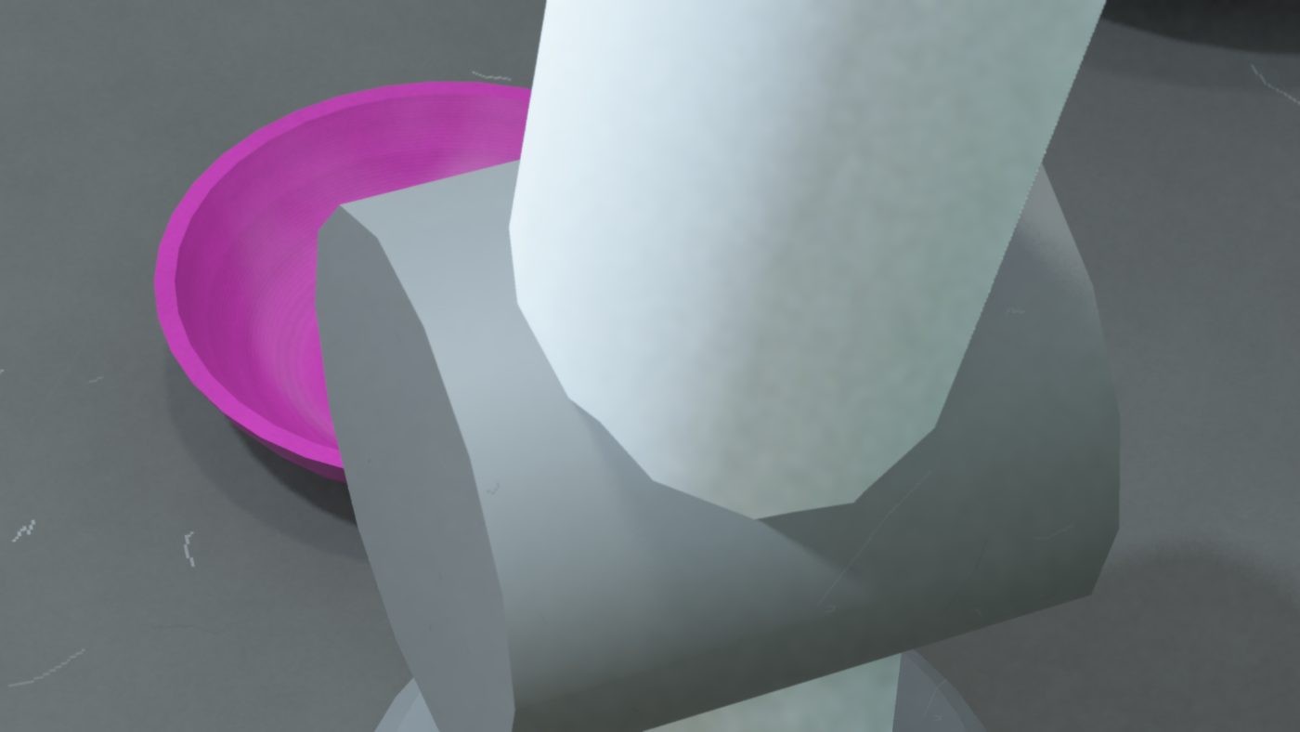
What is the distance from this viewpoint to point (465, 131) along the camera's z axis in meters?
0.543

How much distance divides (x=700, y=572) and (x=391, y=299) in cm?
4.2

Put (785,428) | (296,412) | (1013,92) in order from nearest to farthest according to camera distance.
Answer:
1. (1013,92)
2. (785,428)
3. (296,412)

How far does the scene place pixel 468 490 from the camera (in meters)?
0.343

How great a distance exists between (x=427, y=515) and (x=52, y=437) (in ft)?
0.552

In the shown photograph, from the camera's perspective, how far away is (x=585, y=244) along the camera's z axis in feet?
1.058

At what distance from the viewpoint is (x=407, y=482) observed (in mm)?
369

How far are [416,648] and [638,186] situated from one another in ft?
0.313

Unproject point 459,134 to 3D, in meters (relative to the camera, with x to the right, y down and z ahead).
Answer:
(-0.030, -0.037, 0.543)

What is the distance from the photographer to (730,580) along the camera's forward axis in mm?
351

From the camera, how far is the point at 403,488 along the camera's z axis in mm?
371

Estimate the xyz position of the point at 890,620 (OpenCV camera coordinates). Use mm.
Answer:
(25, 27, 365)

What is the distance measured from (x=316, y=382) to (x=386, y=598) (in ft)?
0.429

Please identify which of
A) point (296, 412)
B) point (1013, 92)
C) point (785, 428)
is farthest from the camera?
point (296, 412)

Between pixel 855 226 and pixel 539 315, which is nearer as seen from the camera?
pixel 855 226

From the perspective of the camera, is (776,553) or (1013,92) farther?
(776,553)

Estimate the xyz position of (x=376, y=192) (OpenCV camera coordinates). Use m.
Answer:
(-0.043, -0.027, 0.542)

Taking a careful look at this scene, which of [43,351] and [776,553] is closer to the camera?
[776,553]

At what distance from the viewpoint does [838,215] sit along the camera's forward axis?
0.986ft

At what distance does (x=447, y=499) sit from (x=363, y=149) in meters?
0.196

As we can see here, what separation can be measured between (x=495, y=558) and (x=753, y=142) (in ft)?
0.214

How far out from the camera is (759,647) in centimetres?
35.8

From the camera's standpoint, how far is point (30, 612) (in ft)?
1.619
